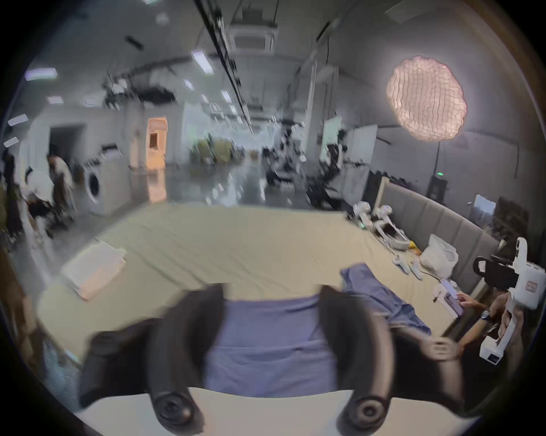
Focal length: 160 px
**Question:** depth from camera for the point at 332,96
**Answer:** The depth is 485.0 centimetres.

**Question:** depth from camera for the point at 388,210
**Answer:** The depth is 106.8 centimetres.

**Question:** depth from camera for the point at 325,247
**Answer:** The depth is 75.3 centimetres.

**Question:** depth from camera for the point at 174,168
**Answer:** The depth is 539.5 centimetres.

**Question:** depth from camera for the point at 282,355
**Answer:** The depth is 27.6 centimetres.

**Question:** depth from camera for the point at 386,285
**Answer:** The depth is 51.7 centimetres.

